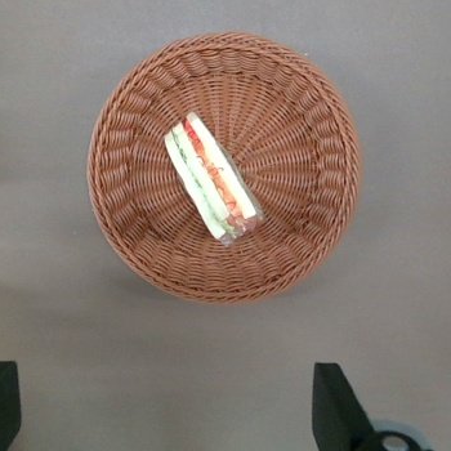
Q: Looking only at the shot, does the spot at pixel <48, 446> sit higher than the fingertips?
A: no
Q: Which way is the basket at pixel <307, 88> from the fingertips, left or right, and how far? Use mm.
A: 121 to the right
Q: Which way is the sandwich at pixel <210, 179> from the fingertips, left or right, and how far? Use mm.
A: 18 to the right
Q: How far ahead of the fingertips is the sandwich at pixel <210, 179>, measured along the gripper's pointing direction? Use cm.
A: 34.1
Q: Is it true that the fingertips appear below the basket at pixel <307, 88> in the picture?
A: yes
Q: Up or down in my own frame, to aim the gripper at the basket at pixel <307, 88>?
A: up
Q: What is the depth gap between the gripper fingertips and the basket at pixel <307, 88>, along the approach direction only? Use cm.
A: 39.1
